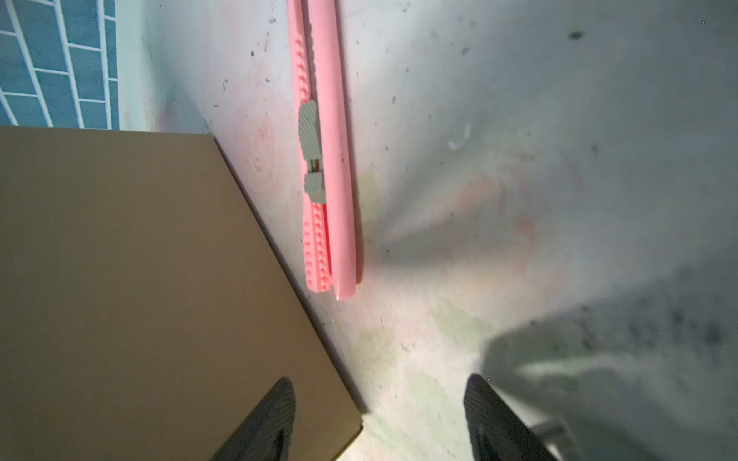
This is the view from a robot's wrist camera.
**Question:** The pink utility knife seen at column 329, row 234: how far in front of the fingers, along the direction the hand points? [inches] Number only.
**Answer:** 1.9

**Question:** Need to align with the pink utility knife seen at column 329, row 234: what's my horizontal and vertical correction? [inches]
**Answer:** left 0.8 / up 1.4

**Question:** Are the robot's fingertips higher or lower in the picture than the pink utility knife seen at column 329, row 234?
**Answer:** lower

